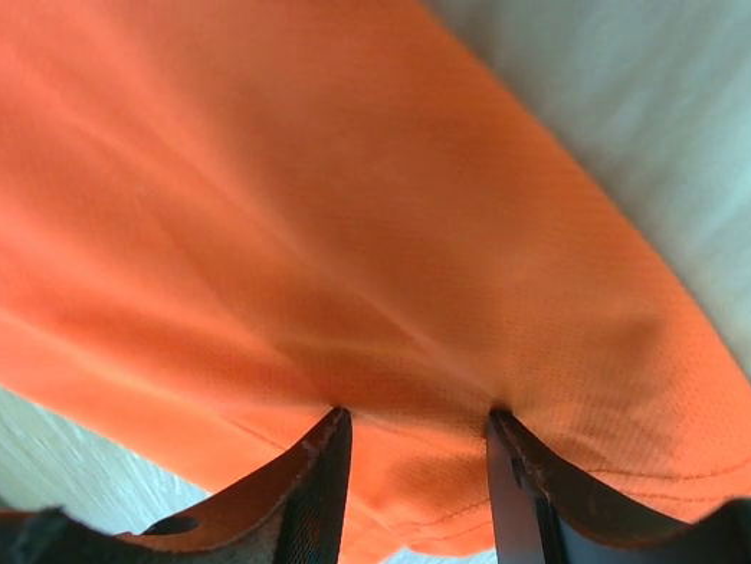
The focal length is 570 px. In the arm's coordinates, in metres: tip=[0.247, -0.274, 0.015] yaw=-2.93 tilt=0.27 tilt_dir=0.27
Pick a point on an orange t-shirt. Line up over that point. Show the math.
Orange t-shirt: at (259, 215)
Going straight down, the gripper lands at: (424, 414)
Offset right in the picture ≈ -0.035 m
Offset up in the picture ≈ 0.056 m
Picture right, in the arm's axes = (cos(yaw), sin(yaw)) = (cos(-2.93), sin(-2.93)) = (-0.978, -0.210)
Picture up, in the arm's axes = (-sin(yaw), cos(yaw)) = (0.210, -0.978)
Move = offset right · picture right + offset up · picture up = -0.035 · (-0.978, -0.210) + 0.056 · (0.210, -0.978) = (0.046, -0.047) m
Target = tip + move = (0.247, -0.274) + (0.046, -0.047) = (0.293, -0.321) m
Length of the move = √(0.046² + (-0.047)²) = 0.066 m
Lined up before moving (within 0.02 m)? 0.066 ≥ 0.02, so no
